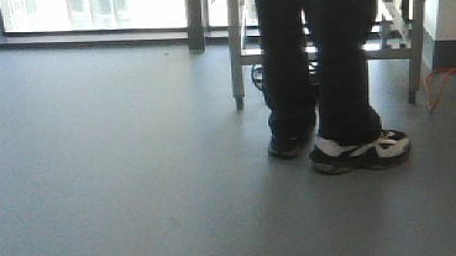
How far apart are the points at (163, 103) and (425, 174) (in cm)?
95.0
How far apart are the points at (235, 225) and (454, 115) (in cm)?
84.9
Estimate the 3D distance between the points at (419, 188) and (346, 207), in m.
0.215
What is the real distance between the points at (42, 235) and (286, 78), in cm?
75.7
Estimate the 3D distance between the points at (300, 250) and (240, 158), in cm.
46.2
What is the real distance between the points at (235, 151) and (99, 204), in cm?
42.9
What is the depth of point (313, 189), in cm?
163.6
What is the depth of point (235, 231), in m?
1.477
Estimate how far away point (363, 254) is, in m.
1.403
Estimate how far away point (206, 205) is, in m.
1.568
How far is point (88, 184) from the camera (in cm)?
167.4
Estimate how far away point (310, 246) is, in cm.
141.1
